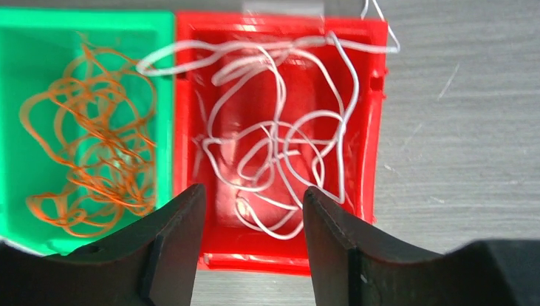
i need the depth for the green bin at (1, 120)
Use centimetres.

19.5 cm or so.

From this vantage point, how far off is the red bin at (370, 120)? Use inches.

Looks like 7.2 in.

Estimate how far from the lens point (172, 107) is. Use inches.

Around 7.4 in.

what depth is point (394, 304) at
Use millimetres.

Estimated at 57 mm.

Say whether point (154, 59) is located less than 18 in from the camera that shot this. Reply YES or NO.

YES.

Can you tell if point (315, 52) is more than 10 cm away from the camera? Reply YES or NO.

YES.

